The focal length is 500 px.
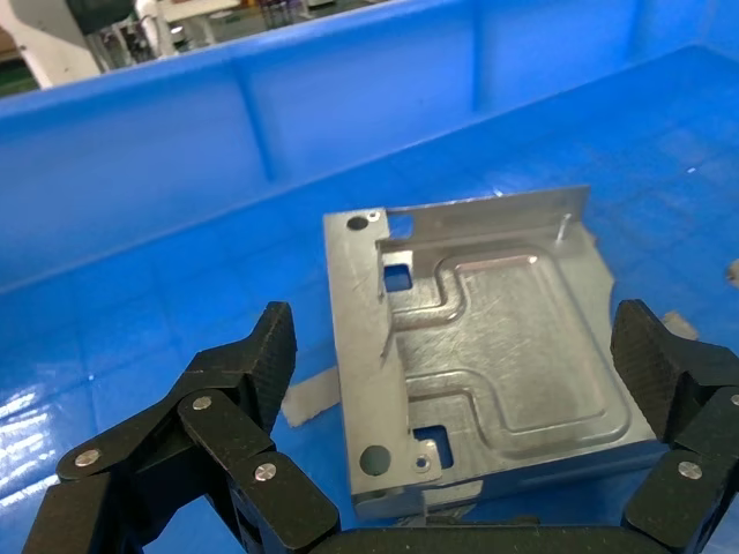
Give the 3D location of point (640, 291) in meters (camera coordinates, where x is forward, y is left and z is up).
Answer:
(0.306, -0.173, -0.009)

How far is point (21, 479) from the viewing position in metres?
0.264

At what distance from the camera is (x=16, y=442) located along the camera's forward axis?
0.919 ft

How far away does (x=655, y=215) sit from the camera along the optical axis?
35.3 cm

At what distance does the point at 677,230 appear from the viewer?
0.340 metres

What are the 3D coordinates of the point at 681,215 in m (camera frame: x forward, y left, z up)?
(0.350, -0.231, 0.046)

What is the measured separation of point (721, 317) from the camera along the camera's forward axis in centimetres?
28.5

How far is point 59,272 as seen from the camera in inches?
14.70

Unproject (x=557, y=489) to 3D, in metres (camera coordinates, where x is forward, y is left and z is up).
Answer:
(0.225, -0.088, -0.100)

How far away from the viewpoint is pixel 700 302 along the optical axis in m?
0.293

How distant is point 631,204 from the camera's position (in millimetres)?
364

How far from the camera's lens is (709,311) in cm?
28.9
